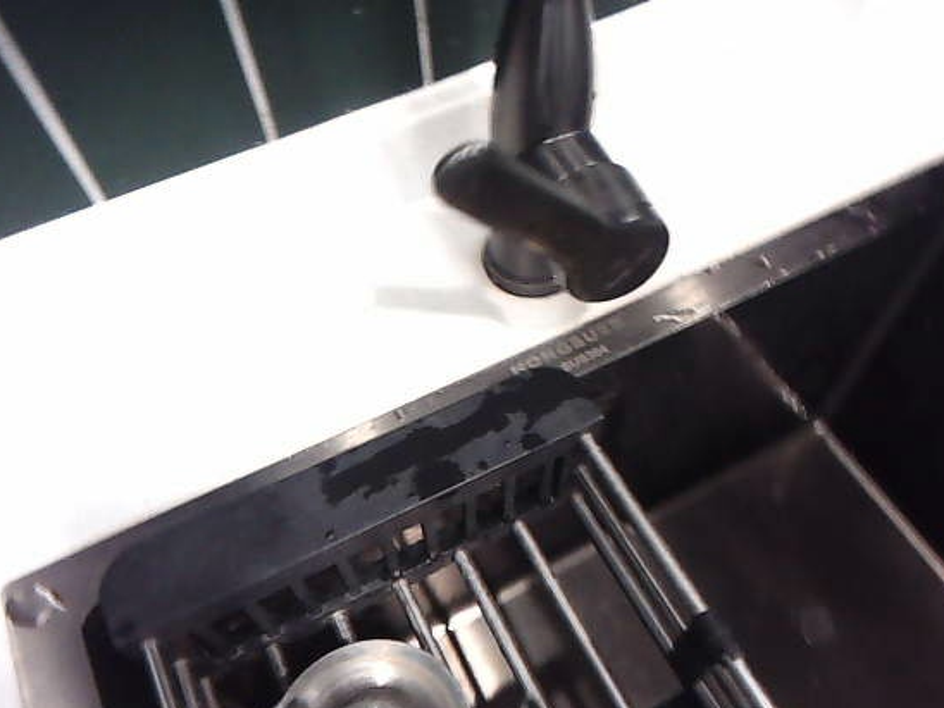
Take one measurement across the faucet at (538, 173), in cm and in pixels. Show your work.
Physical span ≈ 9.7 cm
Opposite edges: (496, 48), (581, 300)
Apparent span = √((581 - 496)² + (300 - 48)²) = 266 px
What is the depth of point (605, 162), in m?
0.294
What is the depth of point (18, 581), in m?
0.303
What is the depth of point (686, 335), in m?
0.368
